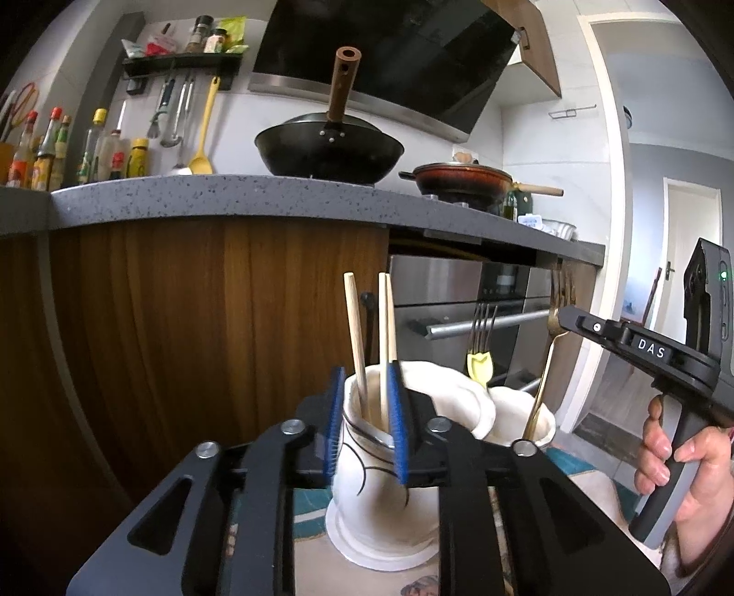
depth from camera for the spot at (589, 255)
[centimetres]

74.1 cm

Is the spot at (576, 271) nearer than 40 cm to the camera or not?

No

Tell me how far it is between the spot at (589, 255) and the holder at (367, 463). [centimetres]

101.6 cm

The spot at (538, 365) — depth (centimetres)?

73.3 cm

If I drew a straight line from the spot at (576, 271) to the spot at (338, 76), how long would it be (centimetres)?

89.7 cm

